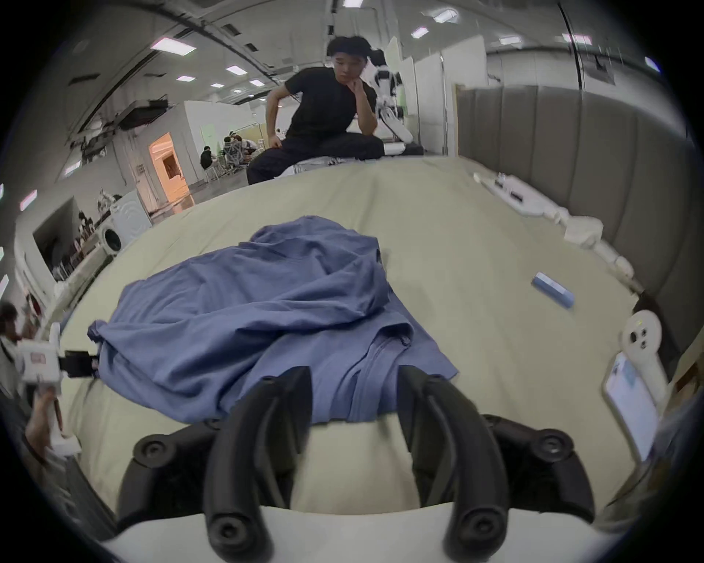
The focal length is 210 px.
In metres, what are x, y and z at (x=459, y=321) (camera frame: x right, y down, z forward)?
(0.104, 0.038, 0.181)

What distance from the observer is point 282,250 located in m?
0.265

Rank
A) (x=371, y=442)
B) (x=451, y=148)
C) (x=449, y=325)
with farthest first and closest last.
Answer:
(x=451, y=148)
(x=449, y=325)
(x=371, y=442)

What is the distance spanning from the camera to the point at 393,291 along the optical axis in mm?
224

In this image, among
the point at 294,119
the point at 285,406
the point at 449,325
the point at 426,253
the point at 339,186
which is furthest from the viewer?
the point at 294,119

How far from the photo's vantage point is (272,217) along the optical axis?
0.441 metres

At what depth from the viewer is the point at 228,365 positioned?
0.495 ft

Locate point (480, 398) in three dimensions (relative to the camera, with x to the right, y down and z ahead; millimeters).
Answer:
(100, 90, 125)

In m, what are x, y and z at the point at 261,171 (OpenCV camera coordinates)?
(-0.512, -0.624, 1.002)

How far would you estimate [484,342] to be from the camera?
16.0 cm

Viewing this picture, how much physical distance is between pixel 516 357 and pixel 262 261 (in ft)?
1.002

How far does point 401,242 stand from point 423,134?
13.177 feet

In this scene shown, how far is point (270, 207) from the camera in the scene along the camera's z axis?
499 millimetres

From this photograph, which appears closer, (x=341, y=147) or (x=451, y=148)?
(x=341, y=147)

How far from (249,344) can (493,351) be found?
0.700ft

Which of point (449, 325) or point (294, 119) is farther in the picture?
point (294, 119)

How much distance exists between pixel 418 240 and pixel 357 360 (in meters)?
0.204

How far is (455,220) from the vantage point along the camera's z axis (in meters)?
0.323

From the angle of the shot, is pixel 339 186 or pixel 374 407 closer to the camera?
pixel 374 407

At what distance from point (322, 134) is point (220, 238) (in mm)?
1017

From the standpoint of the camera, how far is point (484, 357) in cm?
14.9

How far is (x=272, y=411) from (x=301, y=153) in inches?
52.80

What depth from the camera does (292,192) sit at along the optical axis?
0.569 metres
